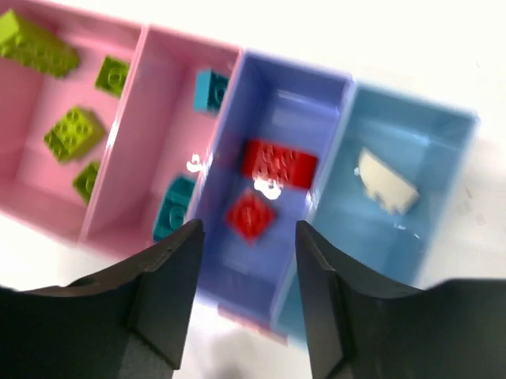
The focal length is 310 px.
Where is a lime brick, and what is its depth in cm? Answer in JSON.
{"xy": [28, 43], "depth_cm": 25.3}
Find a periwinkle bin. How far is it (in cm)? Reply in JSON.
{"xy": [287, 104], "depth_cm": 26.6}
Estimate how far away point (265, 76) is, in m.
0.238
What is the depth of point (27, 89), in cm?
29.9
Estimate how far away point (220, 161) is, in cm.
22.3
